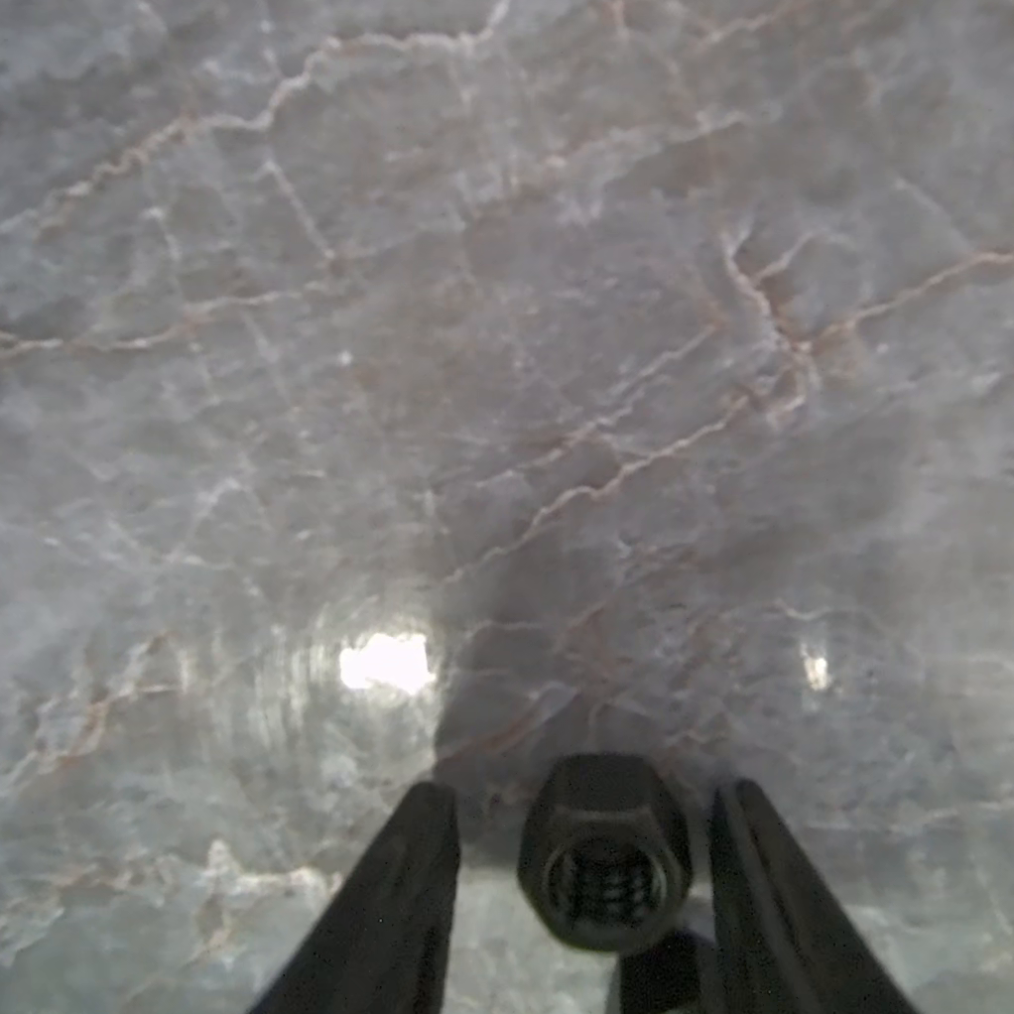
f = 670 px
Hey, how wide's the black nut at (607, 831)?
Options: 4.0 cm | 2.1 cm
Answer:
2.1 cm
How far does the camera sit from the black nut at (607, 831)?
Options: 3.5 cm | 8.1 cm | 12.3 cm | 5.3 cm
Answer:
8.1 cm
